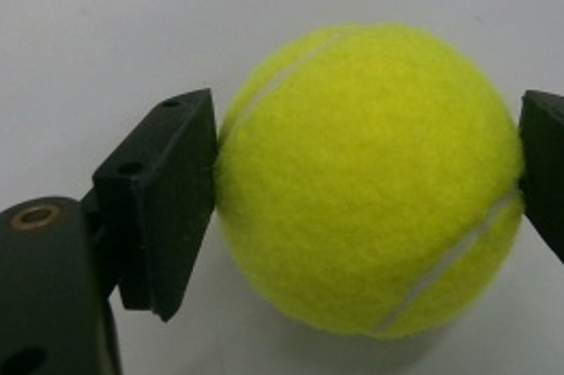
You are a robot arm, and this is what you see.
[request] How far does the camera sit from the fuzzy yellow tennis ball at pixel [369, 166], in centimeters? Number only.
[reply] 8.5
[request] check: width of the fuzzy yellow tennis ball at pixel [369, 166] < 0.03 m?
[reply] no
